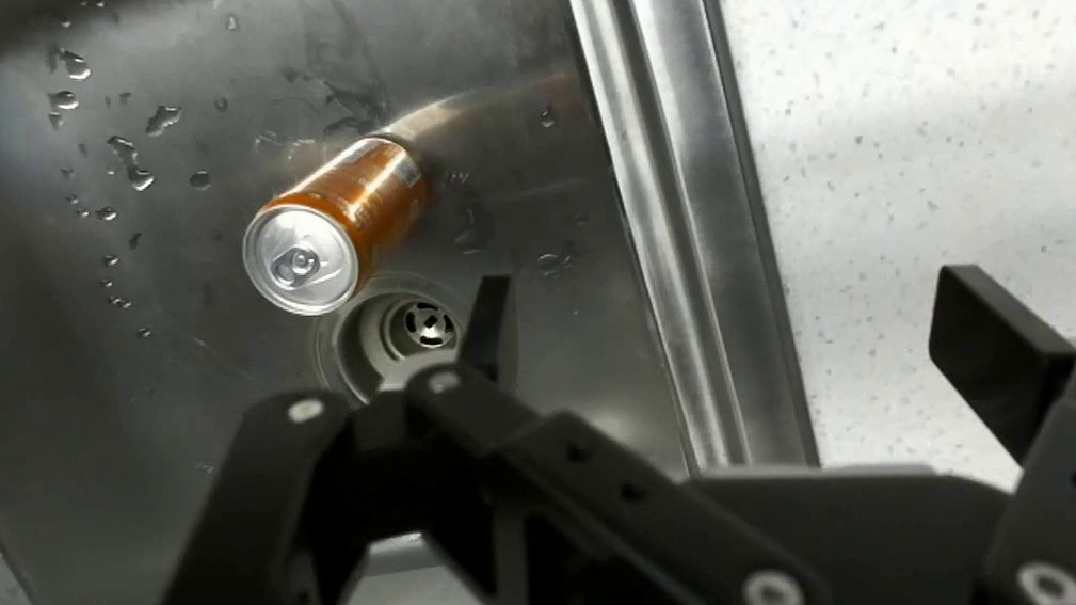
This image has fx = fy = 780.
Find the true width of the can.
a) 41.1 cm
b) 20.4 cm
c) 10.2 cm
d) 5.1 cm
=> d
